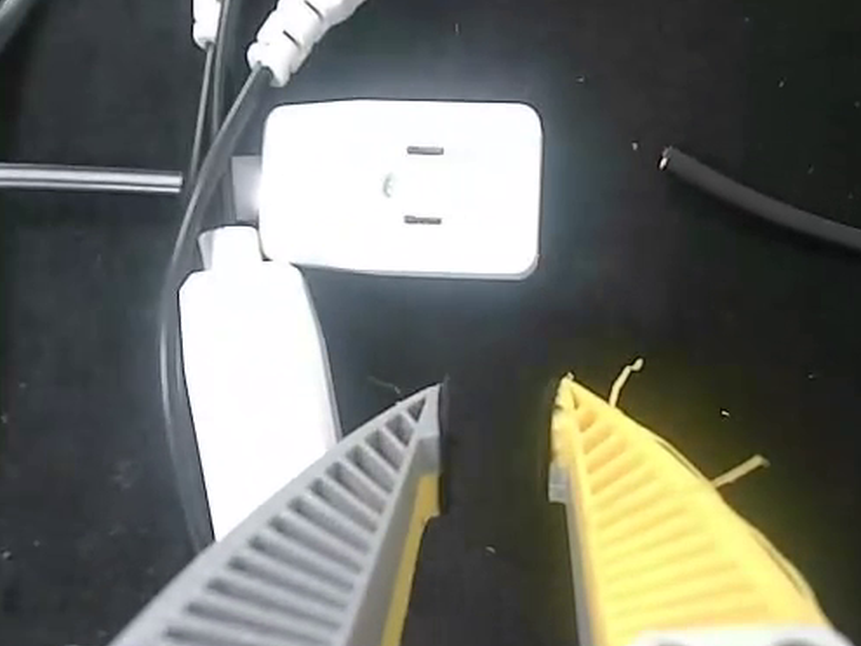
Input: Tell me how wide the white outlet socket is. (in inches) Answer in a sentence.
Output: I'd estimate 1.2 inches.
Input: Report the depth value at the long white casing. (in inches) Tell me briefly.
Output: 5.0 inches.
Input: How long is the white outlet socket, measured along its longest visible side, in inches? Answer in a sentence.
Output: I'd guess 1.9 inches.
